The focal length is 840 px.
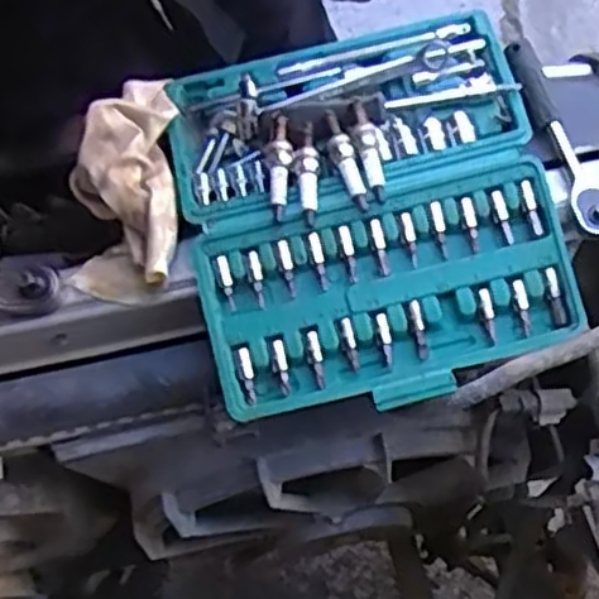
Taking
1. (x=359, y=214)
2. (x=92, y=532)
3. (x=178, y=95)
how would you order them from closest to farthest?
(x=359, y=214) < (x=178, y=95) < (x=92, y=532)

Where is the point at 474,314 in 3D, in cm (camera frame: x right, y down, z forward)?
(11.3, 0.9, 53.5)

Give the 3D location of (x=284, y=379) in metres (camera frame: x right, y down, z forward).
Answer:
(-0.009, 0.052, 0.541)

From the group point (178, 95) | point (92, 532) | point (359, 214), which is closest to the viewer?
point (359, 214)

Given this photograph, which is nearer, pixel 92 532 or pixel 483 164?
pixel 483 164

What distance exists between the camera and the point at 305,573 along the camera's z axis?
1.419m

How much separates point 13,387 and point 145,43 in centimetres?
28.1

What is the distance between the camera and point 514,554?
3.128 feet

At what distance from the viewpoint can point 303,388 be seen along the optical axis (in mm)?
540

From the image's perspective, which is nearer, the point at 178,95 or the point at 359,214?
the point at 359,214

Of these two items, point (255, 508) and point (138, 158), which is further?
point (255, 508)

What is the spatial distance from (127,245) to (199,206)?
0.182 ft

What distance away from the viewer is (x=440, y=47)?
593 mm

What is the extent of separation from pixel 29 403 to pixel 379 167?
287 millimetres

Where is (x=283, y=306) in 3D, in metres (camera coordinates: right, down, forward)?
(-0.009, 0.005, 0.551)

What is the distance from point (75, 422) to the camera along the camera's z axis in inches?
23.90

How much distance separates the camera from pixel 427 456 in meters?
0.614

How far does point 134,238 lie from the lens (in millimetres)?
575

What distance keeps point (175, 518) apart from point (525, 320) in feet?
0.992

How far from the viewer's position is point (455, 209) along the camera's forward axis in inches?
21.54

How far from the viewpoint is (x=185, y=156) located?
597mm

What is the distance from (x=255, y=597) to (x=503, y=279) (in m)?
1.042

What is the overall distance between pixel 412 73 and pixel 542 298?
183 mm
